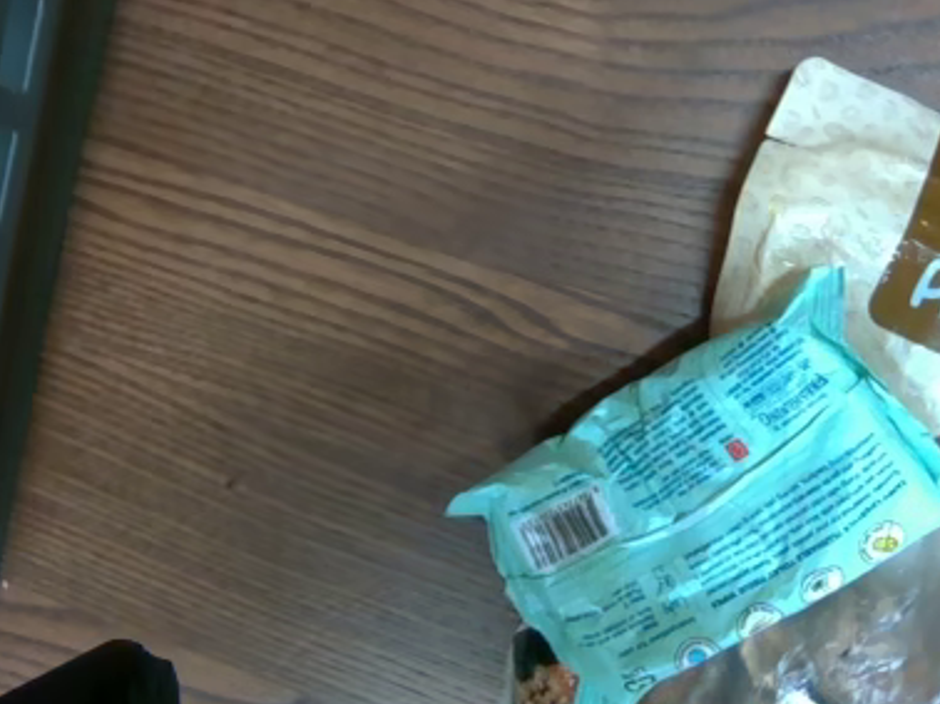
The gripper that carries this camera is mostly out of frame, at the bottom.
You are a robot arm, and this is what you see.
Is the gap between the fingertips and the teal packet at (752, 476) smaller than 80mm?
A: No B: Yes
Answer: A: No
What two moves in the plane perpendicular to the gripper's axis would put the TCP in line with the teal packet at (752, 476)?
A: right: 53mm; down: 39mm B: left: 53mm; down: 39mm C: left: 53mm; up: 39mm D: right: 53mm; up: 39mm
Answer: A: right: 53mm; down: 39mm
